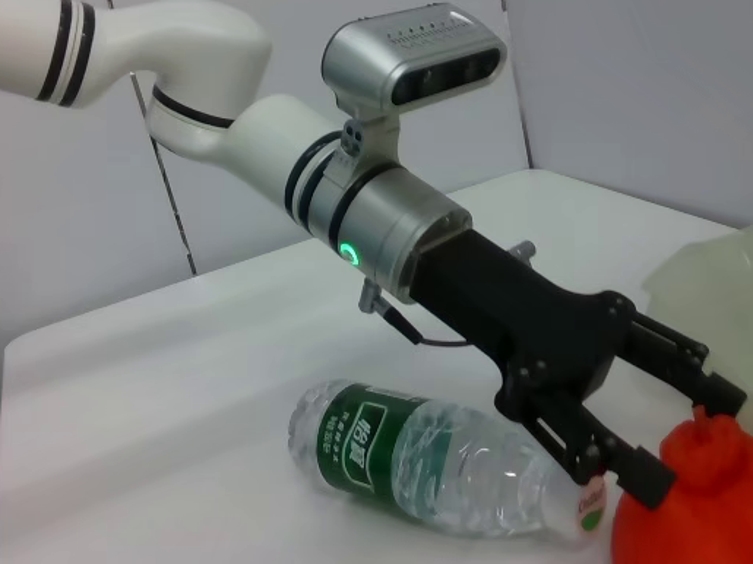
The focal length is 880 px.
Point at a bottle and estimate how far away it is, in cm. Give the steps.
Pixel: (433, 462)
Endpoints: (423, 525), (453, 404)
Size in the image = √((453 - 423)² + (525 - 404)²) = 125 px
True size ≈ 6.3 cm
Distance from the camera = focal length × true size / size in the image = 880 × 6.3 / 125 = 44.4 cm
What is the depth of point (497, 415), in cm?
55.6
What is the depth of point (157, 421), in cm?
64.3
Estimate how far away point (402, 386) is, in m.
0.615
